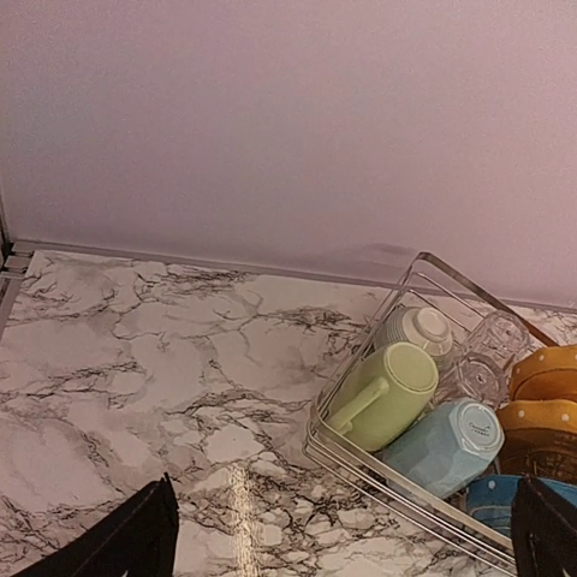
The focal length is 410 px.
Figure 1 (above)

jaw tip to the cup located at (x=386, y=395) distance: 254 mm
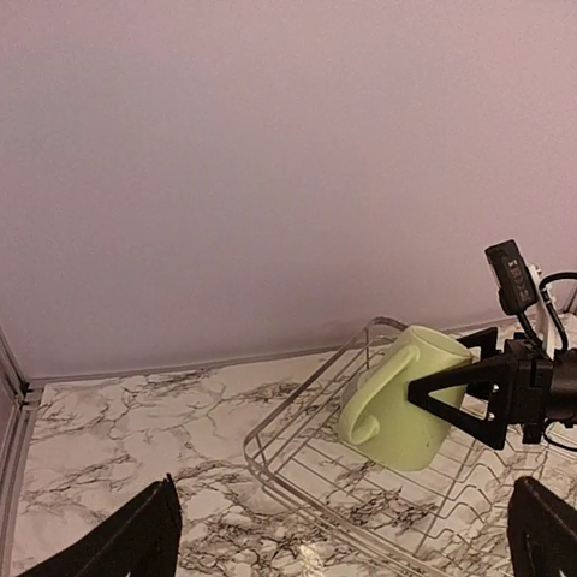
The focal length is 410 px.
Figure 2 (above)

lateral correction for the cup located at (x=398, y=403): Right
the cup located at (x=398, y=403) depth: 296 mm
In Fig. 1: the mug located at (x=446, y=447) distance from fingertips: 252 mm
